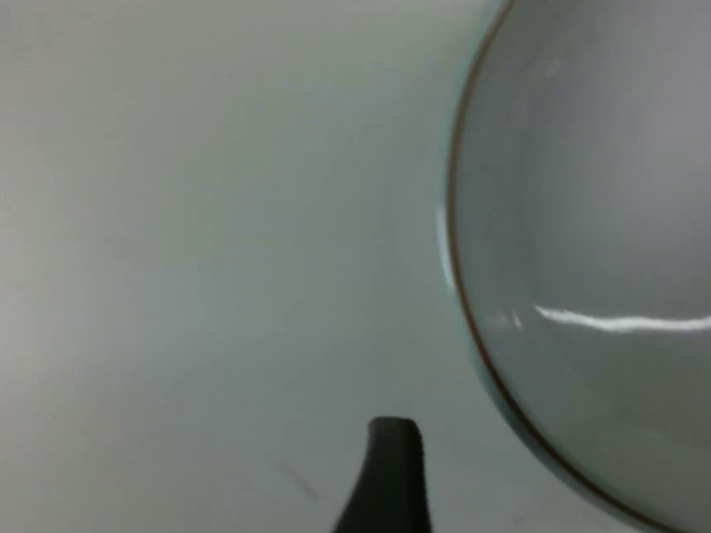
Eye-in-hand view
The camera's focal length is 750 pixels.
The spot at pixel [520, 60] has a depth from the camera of 19 cm.
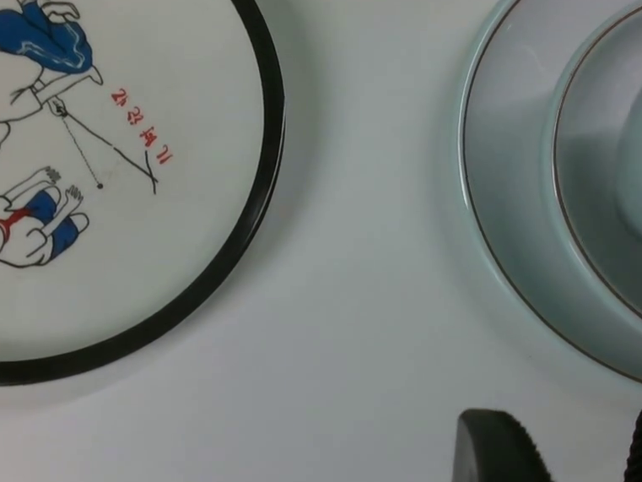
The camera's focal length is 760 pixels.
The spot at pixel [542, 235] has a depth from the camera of 28 cm.
